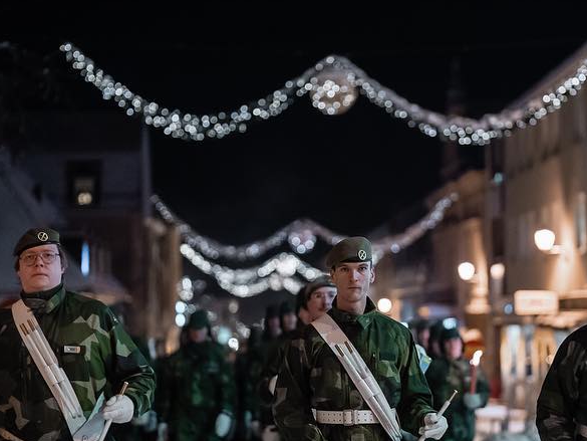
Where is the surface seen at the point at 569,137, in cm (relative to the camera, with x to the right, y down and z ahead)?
(673, -203, 3912)

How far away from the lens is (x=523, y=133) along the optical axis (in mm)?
46487

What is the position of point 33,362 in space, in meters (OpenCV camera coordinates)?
(-1.14, 0.62, 7.12)

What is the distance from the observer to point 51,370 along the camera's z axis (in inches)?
279

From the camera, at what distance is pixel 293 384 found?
7400mm

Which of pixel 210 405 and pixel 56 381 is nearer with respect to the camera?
pixel 56 381

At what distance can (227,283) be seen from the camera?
79.5m

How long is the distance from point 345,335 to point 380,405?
369 mm

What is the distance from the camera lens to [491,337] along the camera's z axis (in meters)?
52.7

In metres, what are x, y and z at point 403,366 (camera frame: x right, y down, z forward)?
(0.51, 0.67, 7.42)

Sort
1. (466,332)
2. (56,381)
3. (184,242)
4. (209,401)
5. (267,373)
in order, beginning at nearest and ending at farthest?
(56,381), (267,373), (209,401), (466,332), (184,242)

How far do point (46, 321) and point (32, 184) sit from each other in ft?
162

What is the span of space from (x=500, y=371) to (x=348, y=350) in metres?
43.4

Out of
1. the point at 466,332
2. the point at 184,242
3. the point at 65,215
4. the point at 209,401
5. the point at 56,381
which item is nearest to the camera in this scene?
the point at 56,381

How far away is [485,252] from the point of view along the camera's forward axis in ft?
181

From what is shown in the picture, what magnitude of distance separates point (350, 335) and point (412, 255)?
233 feet

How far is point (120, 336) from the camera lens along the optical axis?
735 cm

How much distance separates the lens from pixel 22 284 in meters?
7.40

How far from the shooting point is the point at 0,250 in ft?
149

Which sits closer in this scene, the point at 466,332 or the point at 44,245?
the point at 44,245

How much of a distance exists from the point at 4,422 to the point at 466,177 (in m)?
53.5

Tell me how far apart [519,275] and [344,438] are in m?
39.7
